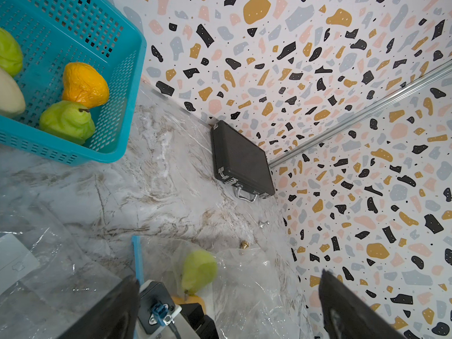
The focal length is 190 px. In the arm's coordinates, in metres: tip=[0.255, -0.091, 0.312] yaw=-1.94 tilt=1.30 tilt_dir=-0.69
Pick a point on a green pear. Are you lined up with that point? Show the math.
Green pear: at (198, 270)
Going straight down, the gripper lands at: (55, 321)
Offset right in the picture ≈ 0.182 m
Offset up in the picture ≈ 0.082 m
Picture right, in the arm's axes = (cos(yaw), sin(yaw)) = (cos(-1.94), sin(-1.94)) = (-0.361, -0.933)
Picture up, in the arm's axes = (-sin(yaw), cos(yaw)) = (0.933, -0.361)
Move = offset right × picture right + offset up × picture up = 0.182 × (-0.361, -0.933) + 0.082 × (0.933, -0.361) = (0.011, -0.199) m
Goal = tip + move = (0.255, -0.091) + (0.011, -0.199) = (0.266, -0.290) m
Distance to move = √(0.011² + (-0.199)²) = 0.199 m
Lined up (within 0.02 m)? 0.199 ≥ 0.02, so no
